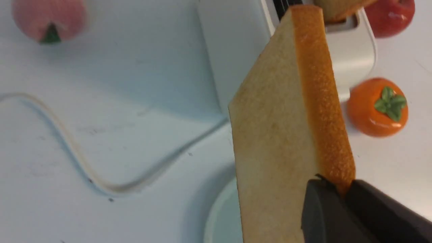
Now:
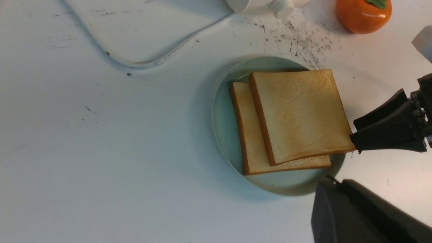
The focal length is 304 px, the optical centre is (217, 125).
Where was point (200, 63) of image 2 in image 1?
[190, 182]
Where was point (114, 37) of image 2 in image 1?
[100, 158]
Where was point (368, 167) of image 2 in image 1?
out of view
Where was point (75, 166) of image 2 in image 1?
out of view
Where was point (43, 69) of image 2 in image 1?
[24, 203]
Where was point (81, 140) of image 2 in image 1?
out of view
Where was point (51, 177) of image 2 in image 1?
out of view
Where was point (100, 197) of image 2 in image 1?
out of view
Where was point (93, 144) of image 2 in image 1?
out of view
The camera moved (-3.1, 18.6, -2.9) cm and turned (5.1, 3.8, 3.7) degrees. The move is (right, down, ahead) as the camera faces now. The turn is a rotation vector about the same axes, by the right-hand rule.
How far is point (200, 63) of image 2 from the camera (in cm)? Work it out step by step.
Match in image 1: (190, 182)
Lens distortion: small
Without the rotation = (190, 182) rotated by (-5.1, -3.8, -3.7) degrees = (173, 213)
Shift in y = 213 - 63 = 150 px
Pixels from centre = 213 - 125 = 88 px
Depth = (focal length × move down - pixels from centre × move ahead) / shift = (304 × 18.6 - 88 × (-2.9)) / 150 = (5654.4 - (-255.2)) / 150 = 5909.6 / 150 = 39.4 cm
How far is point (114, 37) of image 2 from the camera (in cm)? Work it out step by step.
Match in image 1: (100, 158)
Lens distortion: small
Without the rotation = (100, 158) rotated by (-5.1, -3.8, -3.7) degrees = (78, 196)
Shift in y = 196 - 37 = 159 px
Pixels from centre = 196 - 125 = 71 px
Depth = (focal length × move down - pixels from centre × move ahead) / shift = (304 × 18.6 - 71 × (-2.9)) / 159 = (5654.4 - (-205.9)) / 159 = 5860.3 / 159 = 36.9 cm
